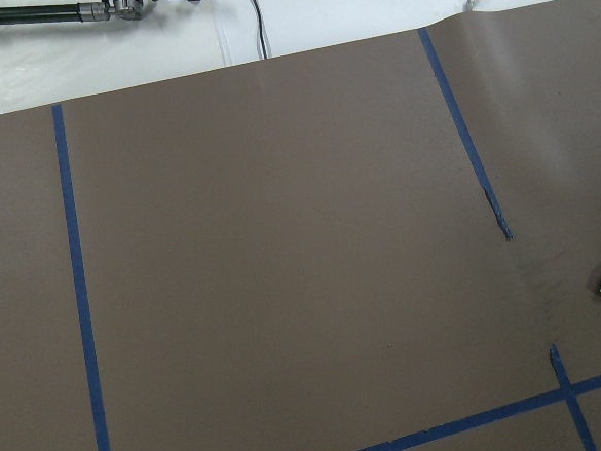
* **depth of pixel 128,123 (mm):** 488
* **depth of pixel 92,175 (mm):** 470
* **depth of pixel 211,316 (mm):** 433
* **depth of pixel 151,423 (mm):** 404
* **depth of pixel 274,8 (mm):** 661
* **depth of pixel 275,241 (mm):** 457
